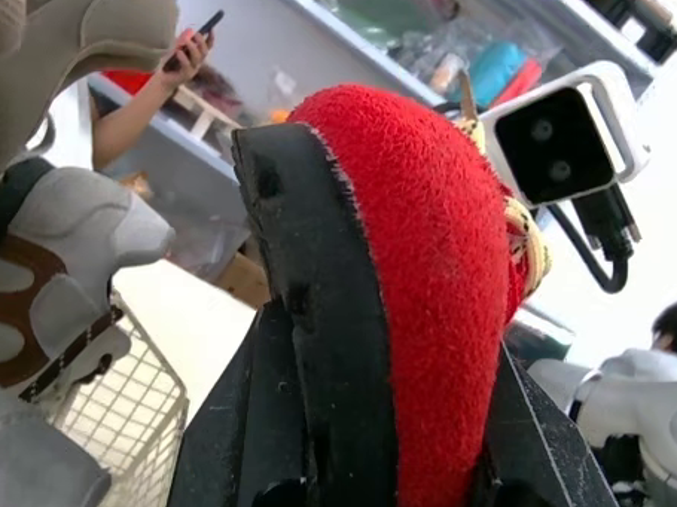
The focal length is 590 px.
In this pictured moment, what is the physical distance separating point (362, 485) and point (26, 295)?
18.1 centimetres

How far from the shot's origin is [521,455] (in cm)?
6.2

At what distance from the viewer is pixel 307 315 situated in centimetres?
6.5

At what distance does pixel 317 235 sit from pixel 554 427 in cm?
3.5

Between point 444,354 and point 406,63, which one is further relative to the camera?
point 406,63

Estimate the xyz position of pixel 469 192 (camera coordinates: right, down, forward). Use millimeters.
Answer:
(15, -7, 67)

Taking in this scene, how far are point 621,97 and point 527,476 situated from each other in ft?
0.677

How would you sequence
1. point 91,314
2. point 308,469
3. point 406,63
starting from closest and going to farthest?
point 308,469
point 91,314
point 406,63

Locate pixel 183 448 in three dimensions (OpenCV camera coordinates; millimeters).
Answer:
(-17, 22, 63)

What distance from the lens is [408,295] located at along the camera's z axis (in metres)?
0.062

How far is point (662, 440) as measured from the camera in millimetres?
322

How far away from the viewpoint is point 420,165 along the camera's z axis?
2.64 inches

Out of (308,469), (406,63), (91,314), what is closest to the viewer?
(308,469)

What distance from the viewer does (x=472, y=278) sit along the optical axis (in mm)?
63

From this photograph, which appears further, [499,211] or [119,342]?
[119,342]

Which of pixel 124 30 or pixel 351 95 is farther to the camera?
pixel 124 30

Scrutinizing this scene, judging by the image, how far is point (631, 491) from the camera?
0.329 metres

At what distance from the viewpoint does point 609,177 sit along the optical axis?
225 millimetres

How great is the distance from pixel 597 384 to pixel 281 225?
1.223 ft

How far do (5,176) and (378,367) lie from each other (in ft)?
0.654

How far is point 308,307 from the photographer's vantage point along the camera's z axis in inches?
2.56

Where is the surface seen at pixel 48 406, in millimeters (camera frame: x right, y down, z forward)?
(-112, 59, 218)

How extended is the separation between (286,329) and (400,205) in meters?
0.026
